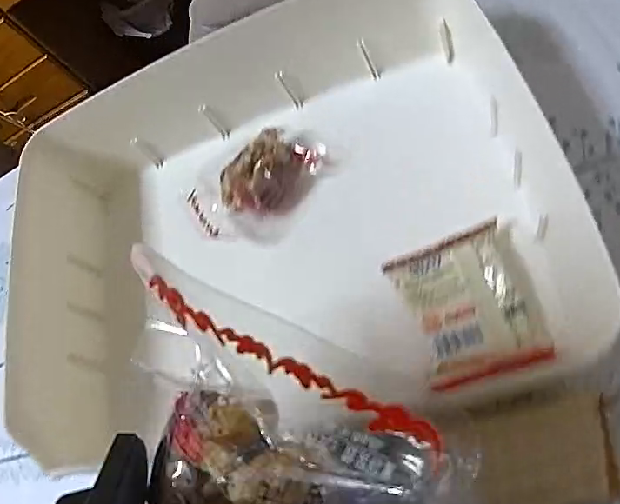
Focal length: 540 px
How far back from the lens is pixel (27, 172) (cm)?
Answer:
33.9 cm
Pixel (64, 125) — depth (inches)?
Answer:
13.7 in
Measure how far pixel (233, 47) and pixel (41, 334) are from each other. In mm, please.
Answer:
221 mm
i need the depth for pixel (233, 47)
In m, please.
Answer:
0.322 m
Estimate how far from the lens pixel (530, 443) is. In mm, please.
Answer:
232 mm
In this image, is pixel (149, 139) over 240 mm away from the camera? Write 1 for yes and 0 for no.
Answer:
1
